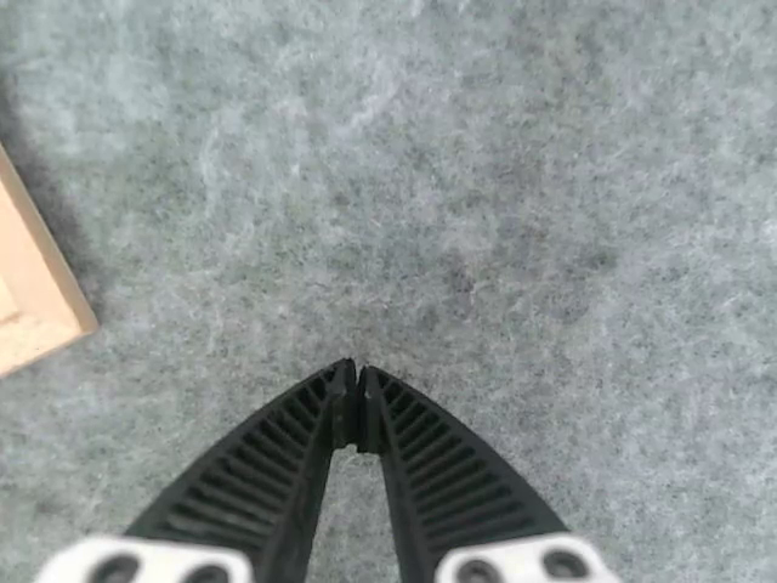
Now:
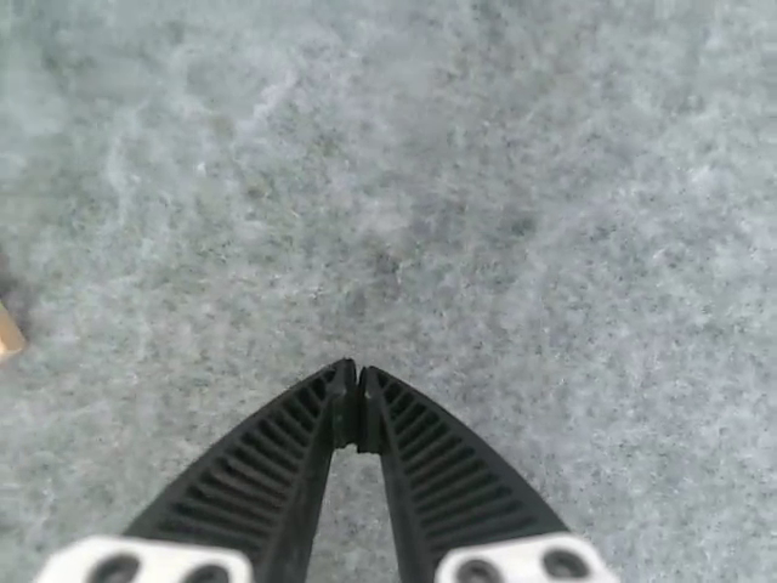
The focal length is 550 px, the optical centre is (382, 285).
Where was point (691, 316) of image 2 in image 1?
[751, 366]
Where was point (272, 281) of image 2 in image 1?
[347, 288]
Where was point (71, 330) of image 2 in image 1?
[146, 318]
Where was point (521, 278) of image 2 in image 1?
[591, 312]
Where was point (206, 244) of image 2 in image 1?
[287, 245]
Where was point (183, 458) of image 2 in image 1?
hidden
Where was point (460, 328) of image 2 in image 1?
[525, 354]
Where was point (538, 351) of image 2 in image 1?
[599, 385]
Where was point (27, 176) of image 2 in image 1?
[118, 158]
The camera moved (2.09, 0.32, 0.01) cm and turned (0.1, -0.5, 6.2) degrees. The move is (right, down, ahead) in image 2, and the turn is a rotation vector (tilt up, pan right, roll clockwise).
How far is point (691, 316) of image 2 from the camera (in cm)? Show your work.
Same point in image 1: (751, 366)
Lens distortion: small
With the camera's turn undone = (751, 366) rotated by (-0.1, 0.5, -6.2) degrees = (765, 327)
Shift in x = 765 - 691 = 74 px
Pixels from centre = 765 - 382 = 383 px
Depth = (focal length × move right - pixels from centre × move ahead) / shift = (550 × 2.09 - 383 × 0.01) / 74 = (1149.5 - 3.83) / 74 = 1145.67 / 74 = 15.5 cm
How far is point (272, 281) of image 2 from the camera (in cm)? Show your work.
Same point in image 1: (347, 288)
Lens distortion: small
With the camera's turn undone = (347, 288) rotated by (-0.1, 0.5, -6.2) degrees = (352, 292)
Shift in x = 352 - 272 = 80 px
Pixels from centre = 352 - 382 = -30 px
Depth = (focal length × move right - pixels from centre × move ahead) / shift = (550 × 2.09 - (-30) × 0.01) / 80 = (1149.5 - (-0.3)) / 80 = 1149.8 / 80 = 14.4 cm
